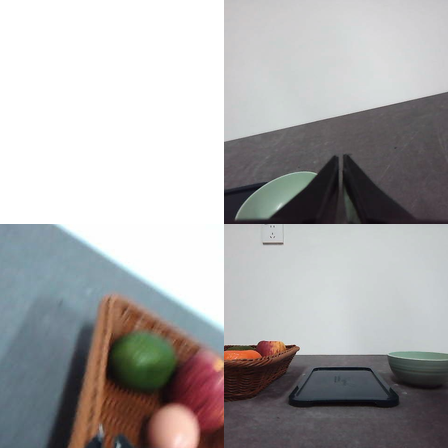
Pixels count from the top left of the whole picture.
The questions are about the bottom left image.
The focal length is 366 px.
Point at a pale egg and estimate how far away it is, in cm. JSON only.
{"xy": [173, 433], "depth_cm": 30.1}
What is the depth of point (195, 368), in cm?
36.4
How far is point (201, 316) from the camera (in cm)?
77.4
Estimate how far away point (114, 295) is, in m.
0.393
